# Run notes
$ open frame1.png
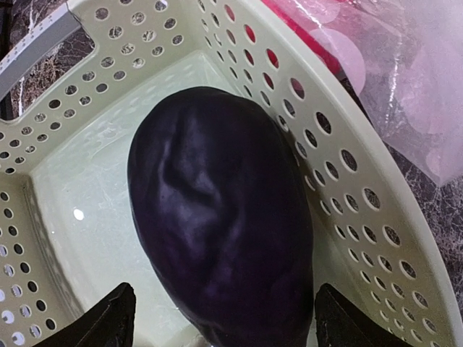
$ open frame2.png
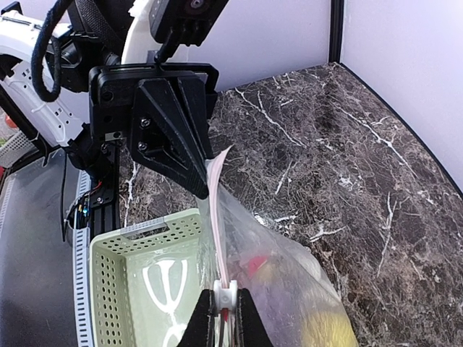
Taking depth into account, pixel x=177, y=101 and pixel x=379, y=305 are 41 centimetres apart.
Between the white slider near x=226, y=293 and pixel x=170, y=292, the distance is 34 centimetres.
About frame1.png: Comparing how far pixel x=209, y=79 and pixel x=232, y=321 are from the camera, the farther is pixel x=209, y=79.
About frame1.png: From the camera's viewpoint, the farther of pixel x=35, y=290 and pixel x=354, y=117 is pixel x=35, y=290.
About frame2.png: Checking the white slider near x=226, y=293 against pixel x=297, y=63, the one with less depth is the white slider near x=226, y=293.
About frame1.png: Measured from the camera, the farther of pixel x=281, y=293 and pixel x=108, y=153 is pixel x=108, y=153.
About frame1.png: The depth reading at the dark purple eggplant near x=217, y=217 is 7 centimetres.
